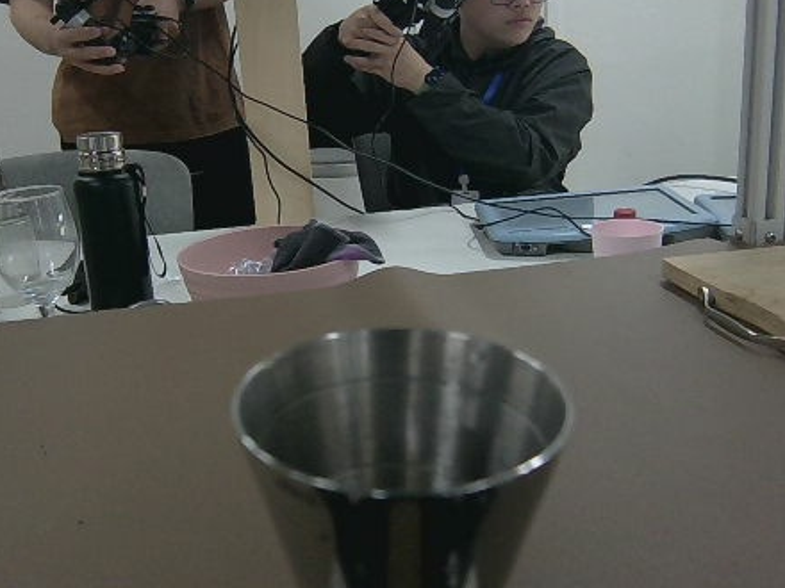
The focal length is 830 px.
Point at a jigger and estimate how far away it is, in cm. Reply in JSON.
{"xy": [400, 446], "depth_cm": 22.7}
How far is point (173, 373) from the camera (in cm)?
56.5
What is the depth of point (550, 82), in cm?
153.1
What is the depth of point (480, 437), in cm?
21.7
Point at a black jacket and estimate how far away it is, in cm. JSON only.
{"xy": [516, 141], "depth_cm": 140.6}
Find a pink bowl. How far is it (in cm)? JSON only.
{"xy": [195, 266], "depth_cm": 89.2}
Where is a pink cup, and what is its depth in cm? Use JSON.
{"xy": [623, 236], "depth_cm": 94.5}
